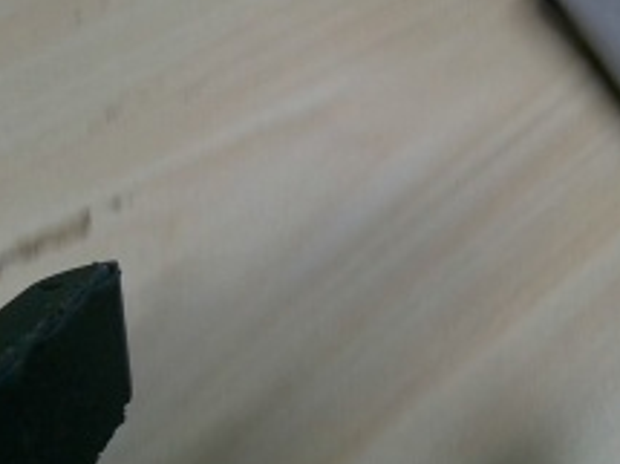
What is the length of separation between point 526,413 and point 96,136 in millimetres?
117

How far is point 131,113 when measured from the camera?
0.519ft

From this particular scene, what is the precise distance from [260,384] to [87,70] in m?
0.093

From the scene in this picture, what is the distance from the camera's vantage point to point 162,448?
0.406ft

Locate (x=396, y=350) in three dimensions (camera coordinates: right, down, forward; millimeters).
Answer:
(19, 25, 132)

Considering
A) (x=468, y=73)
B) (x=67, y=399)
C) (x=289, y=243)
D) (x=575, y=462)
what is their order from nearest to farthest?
(x=67, y=399)
(x=575, y=462)
(x=289, y=243)
(x=468, y=73)

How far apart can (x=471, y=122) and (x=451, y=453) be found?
82 mm

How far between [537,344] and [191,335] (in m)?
0.075

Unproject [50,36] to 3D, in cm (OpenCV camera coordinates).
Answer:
(-6.8, -5.1, 16.9)

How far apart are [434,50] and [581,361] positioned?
0.089m

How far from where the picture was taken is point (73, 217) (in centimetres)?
14.6

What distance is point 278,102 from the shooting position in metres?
0.160

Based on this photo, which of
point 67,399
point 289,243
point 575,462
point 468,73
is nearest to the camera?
point 67,399

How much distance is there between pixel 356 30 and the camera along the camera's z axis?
171mm

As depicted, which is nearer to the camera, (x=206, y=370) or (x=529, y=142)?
(x=206, y=370)

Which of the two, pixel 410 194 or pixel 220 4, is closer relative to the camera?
pixel 410 194

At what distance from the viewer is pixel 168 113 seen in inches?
6.23

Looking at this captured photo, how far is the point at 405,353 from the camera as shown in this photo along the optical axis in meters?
0.132

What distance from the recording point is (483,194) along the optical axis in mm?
149

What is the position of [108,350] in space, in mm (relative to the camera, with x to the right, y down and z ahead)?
(-27, 16, 86)

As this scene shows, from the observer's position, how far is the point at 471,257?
14.2 cm

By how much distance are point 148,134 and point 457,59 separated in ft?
0.271

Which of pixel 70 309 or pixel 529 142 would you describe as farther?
pixel 529 142
